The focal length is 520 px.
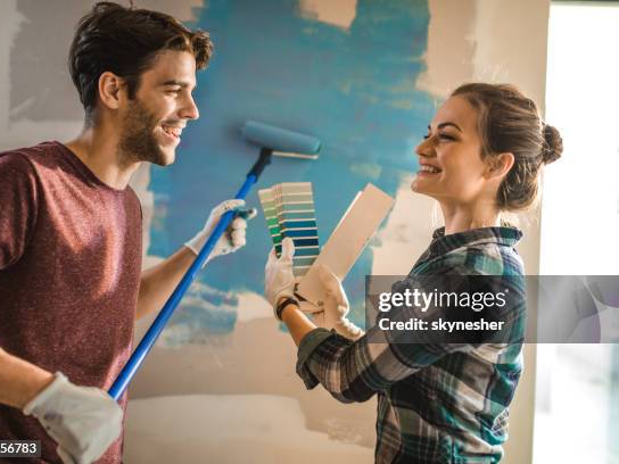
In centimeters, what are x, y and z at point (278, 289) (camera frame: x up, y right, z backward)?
(-15, -8, -137)

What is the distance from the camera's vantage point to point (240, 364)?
157cm

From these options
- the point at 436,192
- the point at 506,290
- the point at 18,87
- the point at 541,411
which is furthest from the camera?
the point at 541,411

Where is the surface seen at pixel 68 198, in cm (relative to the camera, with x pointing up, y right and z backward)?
(7, -48, -105)

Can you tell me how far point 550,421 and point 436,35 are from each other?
132 centimetres

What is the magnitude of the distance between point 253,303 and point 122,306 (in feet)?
1.61

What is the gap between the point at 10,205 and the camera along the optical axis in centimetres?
94

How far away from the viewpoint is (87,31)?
1152 mm

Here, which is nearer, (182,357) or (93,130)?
(93,130)

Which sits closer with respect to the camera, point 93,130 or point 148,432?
point 93,130

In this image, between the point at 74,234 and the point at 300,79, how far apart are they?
823 millimetres

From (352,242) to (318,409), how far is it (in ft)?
1.76

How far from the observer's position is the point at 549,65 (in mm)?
1726

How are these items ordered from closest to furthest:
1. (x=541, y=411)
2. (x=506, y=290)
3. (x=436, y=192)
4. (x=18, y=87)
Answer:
(x=506, y=290), (x=436, y=192), (x=18, y=87), (x=541, y=411)

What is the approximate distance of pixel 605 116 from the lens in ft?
5.67

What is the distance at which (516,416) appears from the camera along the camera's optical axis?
1.61 metres

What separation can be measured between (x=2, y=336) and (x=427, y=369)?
2.69 feet

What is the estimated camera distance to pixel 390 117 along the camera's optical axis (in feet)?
5.20

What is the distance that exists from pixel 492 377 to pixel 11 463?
3.08 feet

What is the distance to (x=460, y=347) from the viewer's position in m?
1.01

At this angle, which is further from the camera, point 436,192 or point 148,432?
point 148,432

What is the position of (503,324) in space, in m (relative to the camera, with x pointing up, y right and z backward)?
(-0.18, 0.37, -1.01)

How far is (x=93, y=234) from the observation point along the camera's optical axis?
1.10 meters
